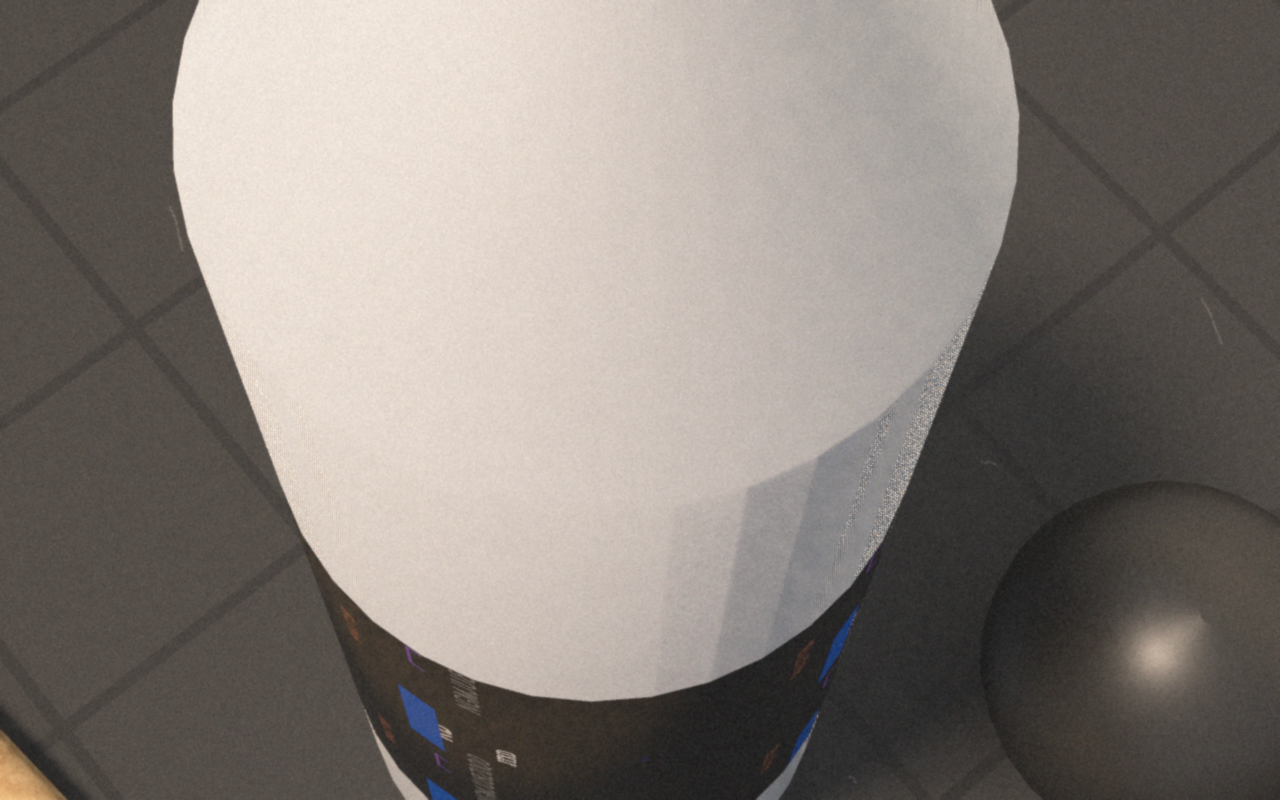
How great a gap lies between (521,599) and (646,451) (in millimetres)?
42

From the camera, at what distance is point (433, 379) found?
223 mm

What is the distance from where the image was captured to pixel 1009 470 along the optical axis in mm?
480

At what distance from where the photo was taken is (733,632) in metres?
0.286

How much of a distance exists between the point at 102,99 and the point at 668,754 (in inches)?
9.26

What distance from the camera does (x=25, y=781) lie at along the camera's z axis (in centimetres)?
43.3

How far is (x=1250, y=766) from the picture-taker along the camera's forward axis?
0.403m

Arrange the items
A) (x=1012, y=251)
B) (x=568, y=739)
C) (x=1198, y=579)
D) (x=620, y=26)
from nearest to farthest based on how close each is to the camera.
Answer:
(x=620, y=26) → (x=568, y=739) → (x=1198, y=579) → (x=1012, y=251)

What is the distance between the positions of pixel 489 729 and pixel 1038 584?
128 millimetres

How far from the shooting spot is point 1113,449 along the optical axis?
0.482 metres

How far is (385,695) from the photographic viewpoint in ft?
1.159

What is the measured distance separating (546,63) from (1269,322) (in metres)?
0.327

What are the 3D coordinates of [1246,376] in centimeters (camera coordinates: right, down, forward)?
(12.5, -0.5, 48.9)

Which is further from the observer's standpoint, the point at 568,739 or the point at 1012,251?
the point at 1012,251

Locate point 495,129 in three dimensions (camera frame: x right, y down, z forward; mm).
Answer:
(-12, -23, 203)

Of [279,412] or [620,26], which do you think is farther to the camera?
[279,412]

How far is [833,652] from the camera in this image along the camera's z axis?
35.2 centimetres

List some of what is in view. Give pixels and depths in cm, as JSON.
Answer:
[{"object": "ball", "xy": [1141, 649], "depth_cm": 40.1}]
